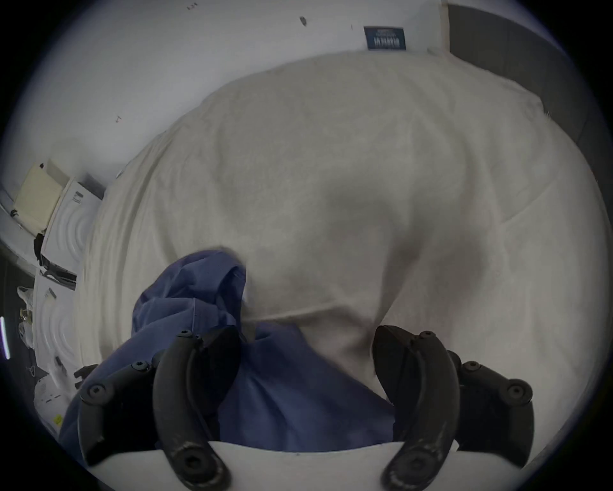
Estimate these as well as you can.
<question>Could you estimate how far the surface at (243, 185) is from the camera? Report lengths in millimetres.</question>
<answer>172 millimetres</answer>
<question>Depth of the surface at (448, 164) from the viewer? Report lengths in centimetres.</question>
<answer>11.9 centimetres</answer>
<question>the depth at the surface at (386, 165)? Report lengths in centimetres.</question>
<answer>13.5 centimetres</answer>
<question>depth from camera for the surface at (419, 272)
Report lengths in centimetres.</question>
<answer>9.9 centimetres</answer>
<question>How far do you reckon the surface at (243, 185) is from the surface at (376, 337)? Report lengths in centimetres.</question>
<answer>17.6 centimetres</answer>
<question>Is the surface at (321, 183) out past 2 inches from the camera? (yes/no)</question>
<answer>yes</answer>
